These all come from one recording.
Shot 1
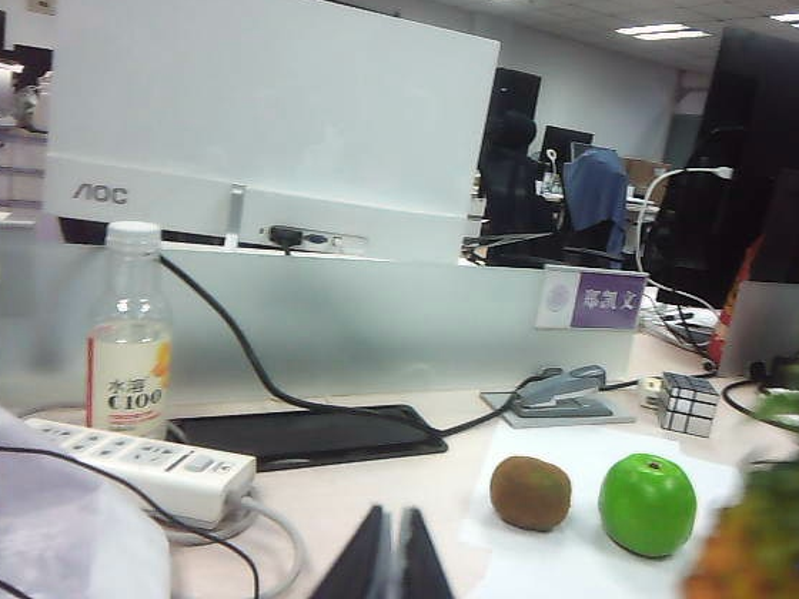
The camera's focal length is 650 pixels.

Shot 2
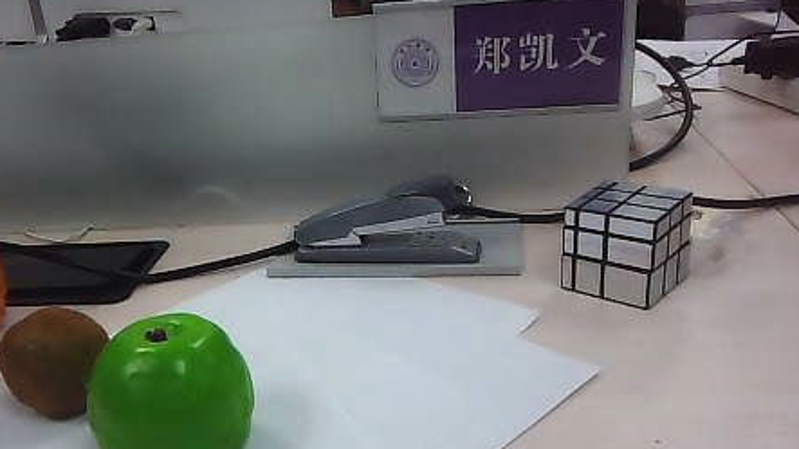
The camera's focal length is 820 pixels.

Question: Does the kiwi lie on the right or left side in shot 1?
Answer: right

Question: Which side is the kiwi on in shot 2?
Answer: left

